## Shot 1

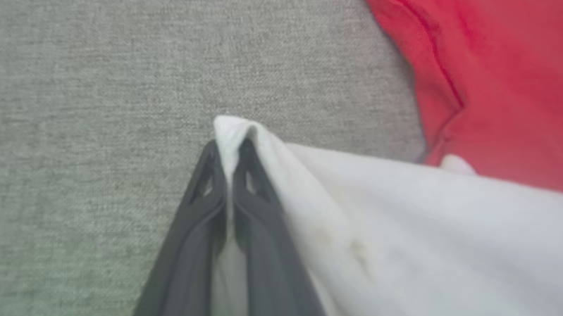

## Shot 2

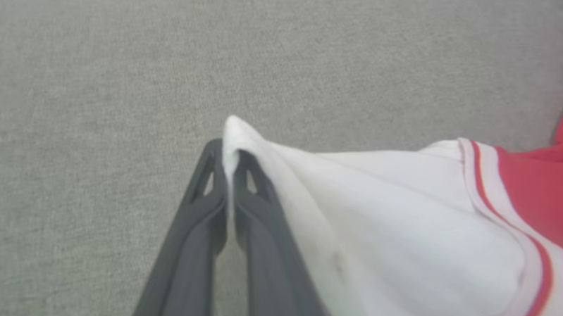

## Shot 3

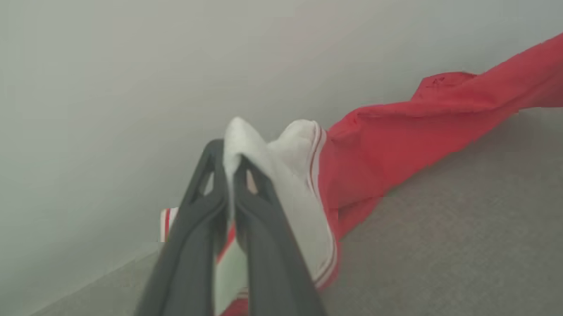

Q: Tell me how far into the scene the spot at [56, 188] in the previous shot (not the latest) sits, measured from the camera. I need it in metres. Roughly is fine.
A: 0.16 metres.
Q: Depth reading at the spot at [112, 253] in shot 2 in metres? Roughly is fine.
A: Roughly 0.15 metres from the viewpoint.
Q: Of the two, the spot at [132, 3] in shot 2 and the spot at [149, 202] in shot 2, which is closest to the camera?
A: The spot at [149, 202] in shot 2, it seems.
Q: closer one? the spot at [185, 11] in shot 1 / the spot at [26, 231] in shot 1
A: The spot at [26, 231] in shot 1, it seems.
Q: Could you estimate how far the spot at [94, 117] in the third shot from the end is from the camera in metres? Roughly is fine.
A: About 0.10 metres from the camera.
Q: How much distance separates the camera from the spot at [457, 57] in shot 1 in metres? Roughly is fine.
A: Maybe 0.12 metres.
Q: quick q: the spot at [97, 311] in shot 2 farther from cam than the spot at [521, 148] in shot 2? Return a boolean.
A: false
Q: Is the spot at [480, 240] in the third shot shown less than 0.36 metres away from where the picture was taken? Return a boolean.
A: true
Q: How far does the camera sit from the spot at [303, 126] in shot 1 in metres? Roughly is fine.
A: The camera is 0.11 metres from the spot at [303, 126] in shot 1.
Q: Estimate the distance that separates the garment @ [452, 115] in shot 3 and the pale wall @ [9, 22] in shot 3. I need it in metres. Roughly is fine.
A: Roughly 0.39 metres.
